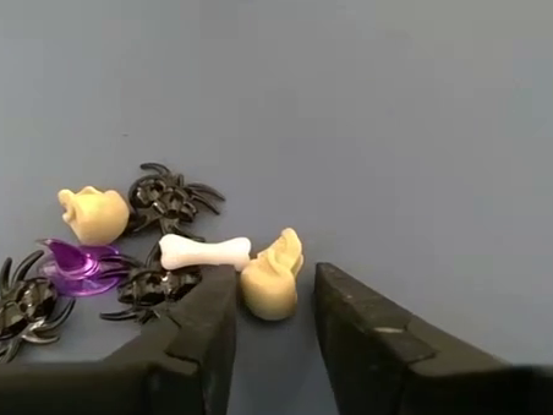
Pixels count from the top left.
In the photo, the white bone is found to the left of the gripper.
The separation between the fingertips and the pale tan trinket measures 10 millimetres.
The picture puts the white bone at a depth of 110 millimetres.
